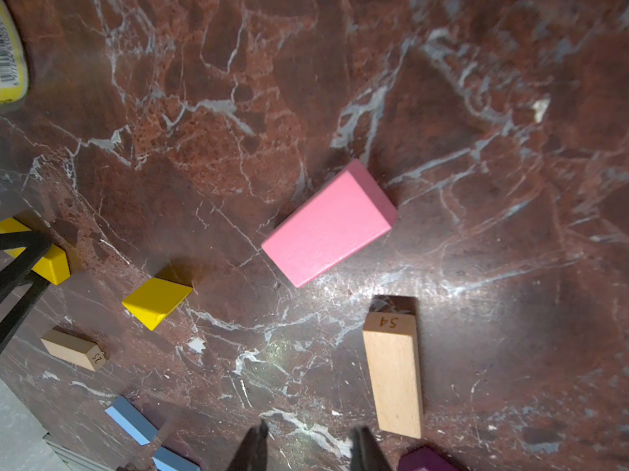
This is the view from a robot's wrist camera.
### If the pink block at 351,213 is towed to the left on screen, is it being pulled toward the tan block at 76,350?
yes

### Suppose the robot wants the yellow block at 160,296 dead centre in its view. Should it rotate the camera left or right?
left

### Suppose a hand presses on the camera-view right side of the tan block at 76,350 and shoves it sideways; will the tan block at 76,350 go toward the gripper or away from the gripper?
away from the gripper

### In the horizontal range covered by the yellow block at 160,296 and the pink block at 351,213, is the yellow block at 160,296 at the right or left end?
left

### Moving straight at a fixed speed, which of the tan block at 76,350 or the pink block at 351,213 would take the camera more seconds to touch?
the tan block

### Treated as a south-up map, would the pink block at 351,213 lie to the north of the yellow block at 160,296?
no

